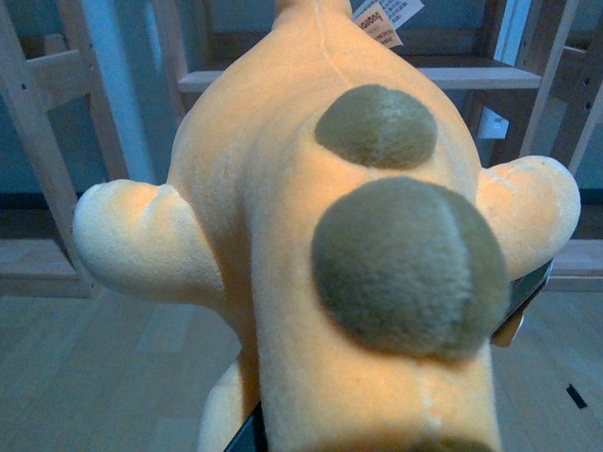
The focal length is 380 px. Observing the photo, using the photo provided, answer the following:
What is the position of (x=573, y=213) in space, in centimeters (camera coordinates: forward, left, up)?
(13.1, -9.6, 0.6)

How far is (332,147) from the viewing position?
5.9cm

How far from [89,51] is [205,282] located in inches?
38.84

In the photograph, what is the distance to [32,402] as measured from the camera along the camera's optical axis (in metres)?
0.678

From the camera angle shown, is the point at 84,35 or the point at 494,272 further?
the point at 84,35

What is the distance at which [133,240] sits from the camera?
11.4cm

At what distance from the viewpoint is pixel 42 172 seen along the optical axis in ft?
2.616

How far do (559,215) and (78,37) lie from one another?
1.026m

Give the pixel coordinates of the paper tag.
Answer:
[383,20]

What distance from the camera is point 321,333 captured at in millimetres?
49

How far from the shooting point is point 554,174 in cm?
13.5

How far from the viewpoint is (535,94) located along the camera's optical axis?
2.394 ft

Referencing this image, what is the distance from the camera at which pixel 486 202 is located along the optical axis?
123 millimetres

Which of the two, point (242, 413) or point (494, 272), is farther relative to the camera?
point (242, 413)

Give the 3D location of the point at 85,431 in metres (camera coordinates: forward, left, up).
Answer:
(0.630, 0.367, -0.342)

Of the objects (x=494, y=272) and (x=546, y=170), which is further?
(x=546, y=170)

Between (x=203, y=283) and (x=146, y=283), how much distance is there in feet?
0.060
